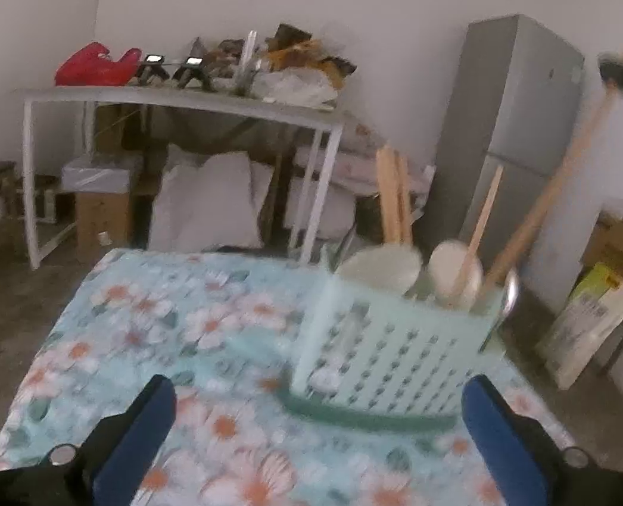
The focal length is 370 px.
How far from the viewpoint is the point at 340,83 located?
1793mm

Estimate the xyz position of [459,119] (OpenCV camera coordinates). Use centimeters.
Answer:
(91.8, -84.8, 206.1)

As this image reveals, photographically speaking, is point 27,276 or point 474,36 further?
point 474,36

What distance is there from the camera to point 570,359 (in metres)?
1.159

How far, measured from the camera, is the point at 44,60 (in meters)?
1.462

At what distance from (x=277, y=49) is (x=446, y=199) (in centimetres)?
131.5

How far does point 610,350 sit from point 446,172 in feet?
4.679

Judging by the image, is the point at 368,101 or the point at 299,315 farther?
the point at 368,101

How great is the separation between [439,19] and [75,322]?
8.346 ft

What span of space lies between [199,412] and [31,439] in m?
0.145

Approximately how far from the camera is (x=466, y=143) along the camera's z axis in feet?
6.462

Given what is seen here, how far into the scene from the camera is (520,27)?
58.14 inches

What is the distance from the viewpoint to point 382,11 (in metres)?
1.927

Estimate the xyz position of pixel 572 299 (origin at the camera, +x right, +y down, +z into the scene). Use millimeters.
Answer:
(1112, 174, 1264)

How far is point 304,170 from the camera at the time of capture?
6.269 feet

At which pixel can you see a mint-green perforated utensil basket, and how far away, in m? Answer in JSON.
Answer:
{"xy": [392, 352], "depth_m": 0.264}

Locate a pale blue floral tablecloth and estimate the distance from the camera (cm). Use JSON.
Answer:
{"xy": [220, 477], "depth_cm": 21.3}

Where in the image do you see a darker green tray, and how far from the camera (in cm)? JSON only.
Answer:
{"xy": [363, 417], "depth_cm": 29.4}

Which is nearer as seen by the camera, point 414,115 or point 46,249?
point 46,249

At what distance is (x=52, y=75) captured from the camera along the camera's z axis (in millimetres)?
1589
